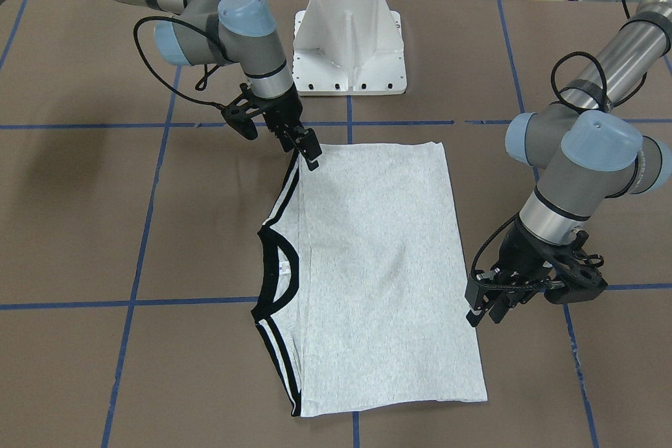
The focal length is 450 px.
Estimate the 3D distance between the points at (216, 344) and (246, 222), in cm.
24.0
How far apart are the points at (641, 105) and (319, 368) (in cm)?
95.1
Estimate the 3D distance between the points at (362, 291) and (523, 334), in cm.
30.5
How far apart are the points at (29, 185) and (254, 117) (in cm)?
52.5
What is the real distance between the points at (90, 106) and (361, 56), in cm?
60.8
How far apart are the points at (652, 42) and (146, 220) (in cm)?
93.6
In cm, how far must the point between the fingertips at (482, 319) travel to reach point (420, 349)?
14.6
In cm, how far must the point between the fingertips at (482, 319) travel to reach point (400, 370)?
17.5
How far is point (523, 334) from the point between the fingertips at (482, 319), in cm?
17.6
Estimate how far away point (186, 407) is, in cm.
74.4
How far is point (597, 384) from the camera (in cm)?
78.3
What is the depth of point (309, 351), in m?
0.764
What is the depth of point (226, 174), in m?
0.928
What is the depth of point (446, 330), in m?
0.803
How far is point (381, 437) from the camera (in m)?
0.733
